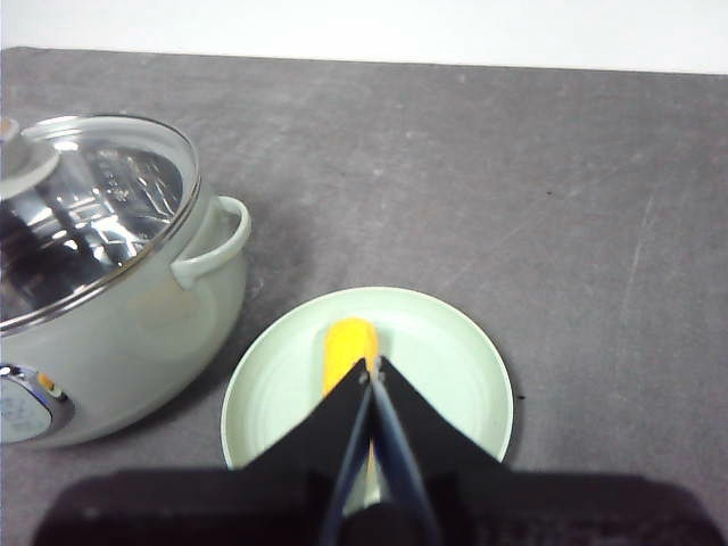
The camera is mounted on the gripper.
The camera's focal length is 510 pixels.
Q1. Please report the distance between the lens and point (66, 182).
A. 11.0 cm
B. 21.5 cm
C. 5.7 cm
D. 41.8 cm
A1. D. 41.8 cm

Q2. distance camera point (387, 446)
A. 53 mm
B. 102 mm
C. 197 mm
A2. B. 102 mm

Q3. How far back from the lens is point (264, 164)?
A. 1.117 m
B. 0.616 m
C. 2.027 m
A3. B. 0.616 m

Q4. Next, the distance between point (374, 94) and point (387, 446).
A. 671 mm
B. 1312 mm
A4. A. 671 mm

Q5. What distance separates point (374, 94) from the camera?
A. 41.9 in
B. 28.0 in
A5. B. 28.0 in

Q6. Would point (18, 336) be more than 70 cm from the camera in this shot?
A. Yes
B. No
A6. B. No

